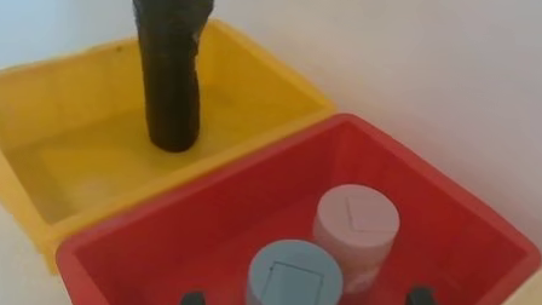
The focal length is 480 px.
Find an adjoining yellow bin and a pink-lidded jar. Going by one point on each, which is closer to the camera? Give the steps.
Adjoining yellow bin: pixel (53, 130), depth ≈ 40.5 cm
Pink-lidded jar: pixel (357, 225), depth ≈ 27.8 cm
Comparison: 27.8 < 40.5
Closer: pink-lidded jar
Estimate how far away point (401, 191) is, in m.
0.35
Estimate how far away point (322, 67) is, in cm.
44.9
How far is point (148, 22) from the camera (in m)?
0.33
